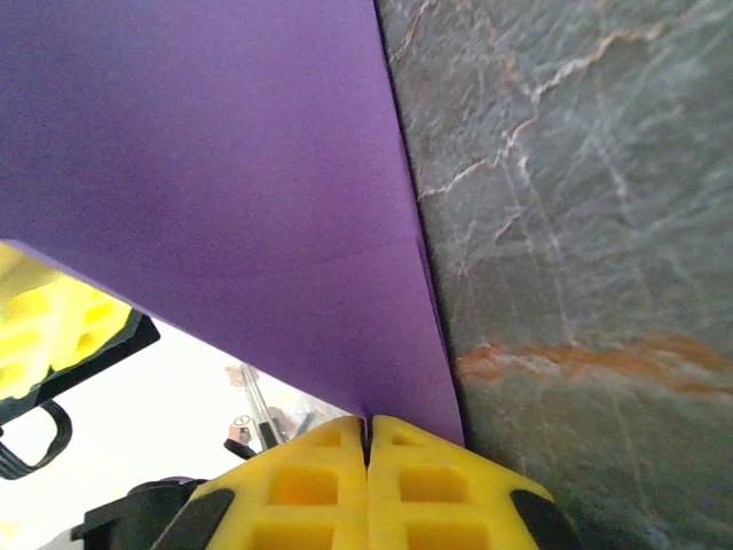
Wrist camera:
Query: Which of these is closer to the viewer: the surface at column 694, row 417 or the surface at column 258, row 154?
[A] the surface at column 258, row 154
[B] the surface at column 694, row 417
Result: [B] the surface at column 694, row 417
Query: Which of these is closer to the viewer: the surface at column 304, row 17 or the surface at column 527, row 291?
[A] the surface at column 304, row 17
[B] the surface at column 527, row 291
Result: [B] the surface at column 527, row 291
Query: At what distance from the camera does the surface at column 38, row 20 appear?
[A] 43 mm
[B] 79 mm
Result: [B] 79 mm
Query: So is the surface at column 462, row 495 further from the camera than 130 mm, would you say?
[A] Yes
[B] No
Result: [B] No
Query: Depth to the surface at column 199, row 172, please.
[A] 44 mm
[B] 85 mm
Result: [B] 85 mm
